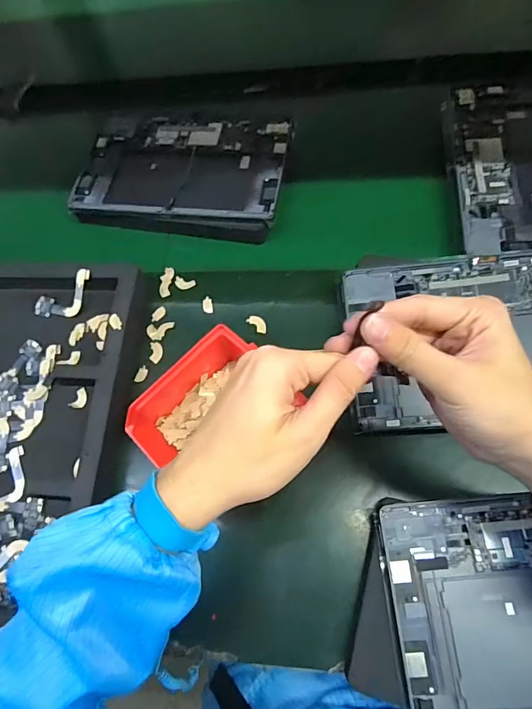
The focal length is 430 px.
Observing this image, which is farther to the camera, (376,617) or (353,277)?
(353,277)

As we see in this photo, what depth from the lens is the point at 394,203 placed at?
0.517m

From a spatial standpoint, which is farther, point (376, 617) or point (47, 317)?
point (47, 317)

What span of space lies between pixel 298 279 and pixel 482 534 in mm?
310

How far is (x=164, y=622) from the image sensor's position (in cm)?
22.9

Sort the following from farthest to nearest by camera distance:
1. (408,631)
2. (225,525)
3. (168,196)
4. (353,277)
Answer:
(168,196), (353,277), (225,525), (408,631)

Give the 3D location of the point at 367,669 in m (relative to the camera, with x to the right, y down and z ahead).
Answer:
(0.081, 0.251, 0.308)

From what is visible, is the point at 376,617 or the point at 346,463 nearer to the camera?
the point at 376,617

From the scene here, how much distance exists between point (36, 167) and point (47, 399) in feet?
1.495

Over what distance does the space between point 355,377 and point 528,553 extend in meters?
0.232

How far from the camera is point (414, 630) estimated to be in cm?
31.0

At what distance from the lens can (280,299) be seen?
0.484 meters

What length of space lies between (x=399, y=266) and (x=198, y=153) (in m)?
0.295

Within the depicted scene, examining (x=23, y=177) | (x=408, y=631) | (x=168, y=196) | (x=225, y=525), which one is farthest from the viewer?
(x=23, y=177)

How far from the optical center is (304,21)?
1.038m

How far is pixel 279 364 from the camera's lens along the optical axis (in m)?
0.239

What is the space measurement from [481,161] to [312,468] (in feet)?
1.288

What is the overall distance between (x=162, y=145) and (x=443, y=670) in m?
0.638

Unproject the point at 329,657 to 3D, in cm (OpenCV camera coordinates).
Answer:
(5.3, 25.5, 32.6)

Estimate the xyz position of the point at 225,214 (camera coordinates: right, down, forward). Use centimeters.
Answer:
(-4.7, -15.5, 51.9)

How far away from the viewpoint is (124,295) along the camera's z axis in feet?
1.515

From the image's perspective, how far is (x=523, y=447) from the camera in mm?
241

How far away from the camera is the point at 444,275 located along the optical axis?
1.460ft
